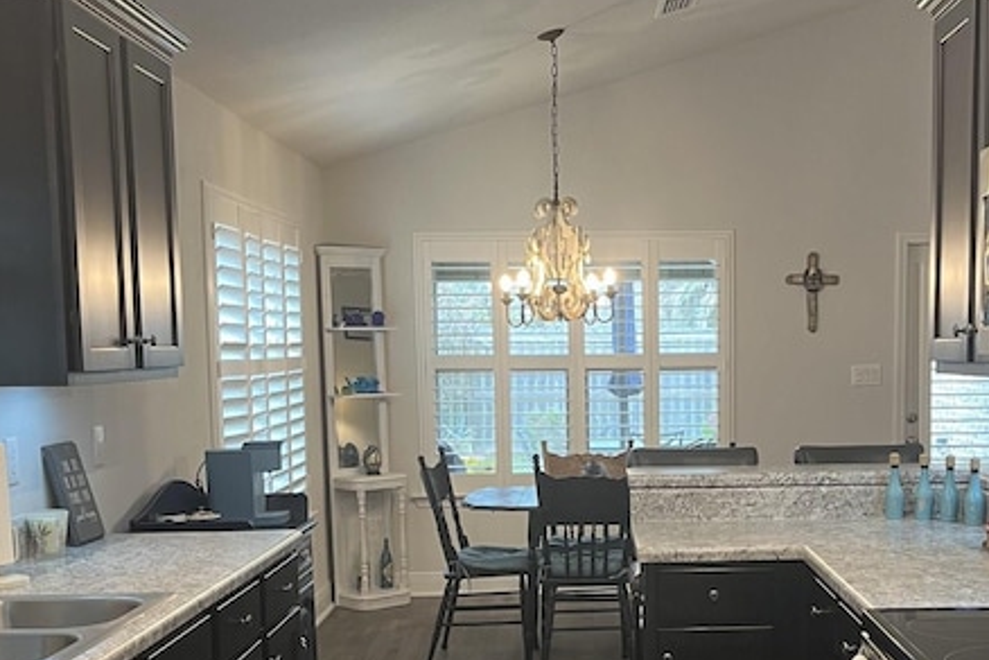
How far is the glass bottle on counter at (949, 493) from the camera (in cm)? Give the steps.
Opposite edges: (949, 455), (949, 523)
Physical size ≈ 21.3 cm
Size in pixels = 523 - 455 = 68 px
Focal length ≈ 1290 px
Distance from the camera = focal length * physical size / size in pixels = 1290 * 21.3 / 68 = 404.1 cm
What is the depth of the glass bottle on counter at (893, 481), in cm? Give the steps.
Opposite edges: (897, 452), (893, 520)
Physical size ≈ 21.4 cm
Size in pixels = sqrt((897 - 893)^2 + (520 - 452)^2) = 68 px
Distance from the camera = focal length * physical size / size in pixels = 1290 * 21.4 / 68 = 406.0 cm
